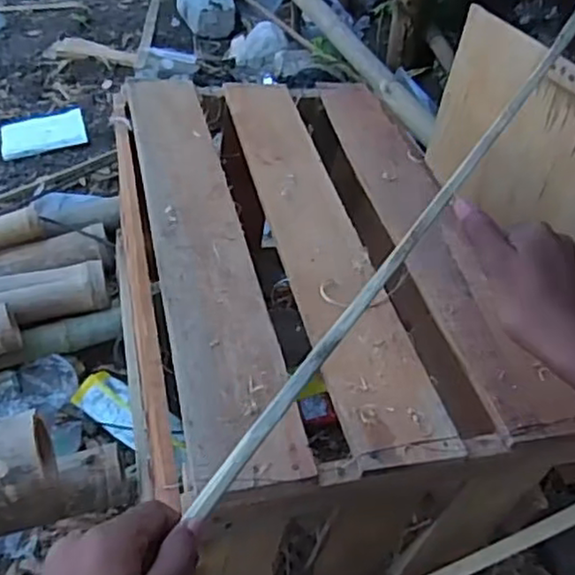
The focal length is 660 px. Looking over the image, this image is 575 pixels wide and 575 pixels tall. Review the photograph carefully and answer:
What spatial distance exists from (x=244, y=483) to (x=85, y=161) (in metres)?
1.103

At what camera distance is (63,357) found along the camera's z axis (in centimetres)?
99.9

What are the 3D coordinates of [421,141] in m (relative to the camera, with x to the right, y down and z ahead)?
(0.250, -0.272, 1.220)

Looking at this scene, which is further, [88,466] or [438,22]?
[438,22]

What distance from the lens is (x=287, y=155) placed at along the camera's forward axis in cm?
76.6

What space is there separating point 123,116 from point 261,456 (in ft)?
1.638

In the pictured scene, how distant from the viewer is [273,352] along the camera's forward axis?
54.0 centimetres

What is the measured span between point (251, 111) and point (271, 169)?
127 mm

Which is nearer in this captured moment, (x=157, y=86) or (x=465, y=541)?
(x=465, y=541)

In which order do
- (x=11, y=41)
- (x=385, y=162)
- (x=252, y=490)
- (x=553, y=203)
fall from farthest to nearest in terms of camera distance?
(x=11, y=41) → (x=553, y=203) → (x=385, y=162) → (x=252, y=490)

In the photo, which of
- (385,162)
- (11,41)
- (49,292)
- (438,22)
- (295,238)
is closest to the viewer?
(295,238)

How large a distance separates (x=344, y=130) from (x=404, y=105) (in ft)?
1.477

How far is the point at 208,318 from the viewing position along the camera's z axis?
0.558m

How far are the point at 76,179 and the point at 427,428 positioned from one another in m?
1.037

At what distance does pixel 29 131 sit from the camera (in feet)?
4.750

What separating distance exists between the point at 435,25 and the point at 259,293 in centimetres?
112.5

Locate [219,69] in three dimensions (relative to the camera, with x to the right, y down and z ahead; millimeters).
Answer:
(-165, -530, 1590)

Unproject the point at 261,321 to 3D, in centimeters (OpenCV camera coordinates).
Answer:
(-2.2, 2.8, 56.2)

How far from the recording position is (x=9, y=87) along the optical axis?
61.84 inches

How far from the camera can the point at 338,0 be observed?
1.612 m

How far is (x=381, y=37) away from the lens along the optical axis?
4.900 feet

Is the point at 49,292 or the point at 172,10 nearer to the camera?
the point at 49,292

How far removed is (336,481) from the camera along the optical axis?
1.565ft
